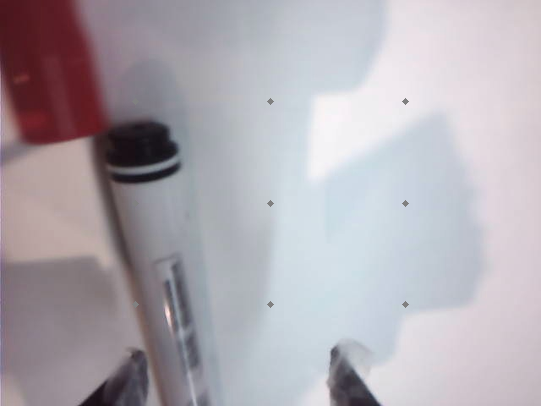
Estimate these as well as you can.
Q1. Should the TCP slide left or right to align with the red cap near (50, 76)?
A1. left

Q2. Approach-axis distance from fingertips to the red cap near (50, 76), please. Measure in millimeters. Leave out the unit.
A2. 12

